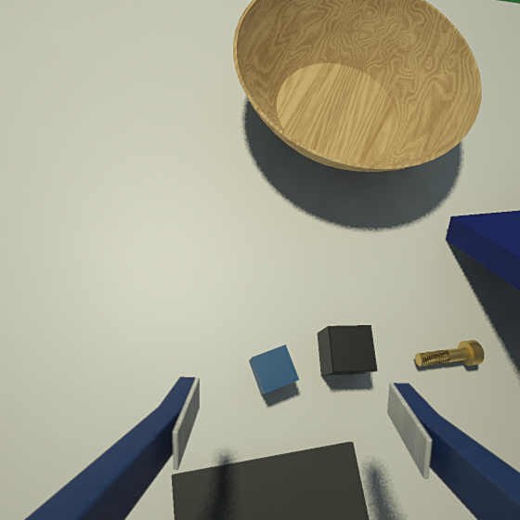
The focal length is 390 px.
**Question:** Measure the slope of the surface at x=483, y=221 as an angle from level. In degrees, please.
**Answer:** approx. 43°

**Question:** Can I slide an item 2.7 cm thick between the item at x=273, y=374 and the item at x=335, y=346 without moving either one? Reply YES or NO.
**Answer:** NO

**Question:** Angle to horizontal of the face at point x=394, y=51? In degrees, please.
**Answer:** approx. 53°

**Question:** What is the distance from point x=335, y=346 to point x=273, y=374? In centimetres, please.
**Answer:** approx. 3.8 cm

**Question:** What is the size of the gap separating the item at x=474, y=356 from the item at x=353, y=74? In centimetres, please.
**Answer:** approx. 11.3 cm

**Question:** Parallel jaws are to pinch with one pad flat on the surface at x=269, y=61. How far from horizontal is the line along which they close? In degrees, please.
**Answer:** approx. 38°

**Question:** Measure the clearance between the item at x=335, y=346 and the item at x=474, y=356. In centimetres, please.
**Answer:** approx. 3.4 cm

